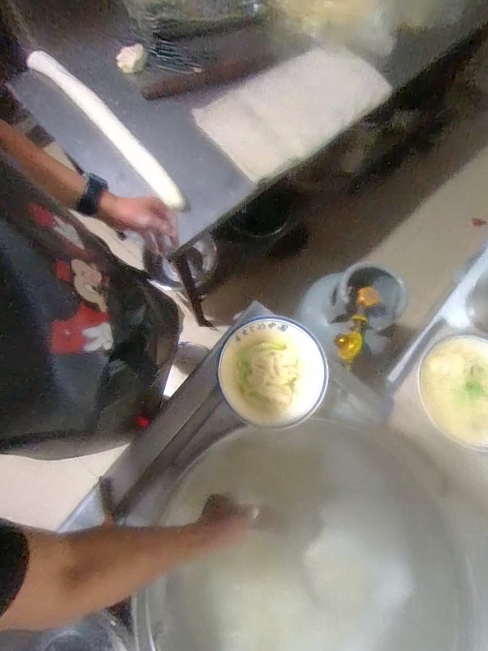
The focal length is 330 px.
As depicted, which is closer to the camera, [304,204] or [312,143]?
[312,143]

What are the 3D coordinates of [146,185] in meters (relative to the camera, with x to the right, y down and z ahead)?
(-0.238, -0.341, 0.799)

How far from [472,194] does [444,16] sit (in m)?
0.871

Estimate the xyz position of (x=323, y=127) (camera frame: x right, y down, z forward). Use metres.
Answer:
(0.223, -0.554, 0.919)

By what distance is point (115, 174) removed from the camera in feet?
2.744

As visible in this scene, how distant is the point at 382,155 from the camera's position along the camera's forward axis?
1.081m

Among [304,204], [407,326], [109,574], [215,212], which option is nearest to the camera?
[109,574]

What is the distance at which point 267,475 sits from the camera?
86.9 cm

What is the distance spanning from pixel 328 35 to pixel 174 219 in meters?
0.849

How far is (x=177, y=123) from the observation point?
88.9 centimetres

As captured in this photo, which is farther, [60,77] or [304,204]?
[304,204]

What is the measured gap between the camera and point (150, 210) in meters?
0.586

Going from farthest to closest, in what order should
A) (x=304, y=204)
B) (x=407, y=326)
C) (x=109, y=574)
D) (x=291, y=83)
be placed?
(x=407, y=326) > (x=304, y=204) > (x=291, y=83) > (x=109, y=574)

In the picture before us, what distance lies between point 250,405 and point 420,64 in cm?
116.6

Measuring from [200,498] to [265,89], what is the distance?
110.5 cm

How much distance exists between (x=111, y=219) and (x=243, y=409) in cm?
43.1

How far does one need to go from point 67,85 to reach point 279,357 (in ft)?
2.893

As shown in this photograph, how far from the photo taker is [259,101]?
920 mm

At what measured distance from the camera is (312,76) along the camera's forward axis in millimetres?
906

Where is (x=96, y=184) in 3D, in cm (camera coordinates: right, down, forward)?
(-24.4, -23.3, 54.4)

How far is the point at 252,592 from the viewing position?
76.9 cm

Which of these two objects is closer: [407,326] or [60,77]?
[60,77]

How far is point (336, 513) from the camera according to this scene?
2.697 ft
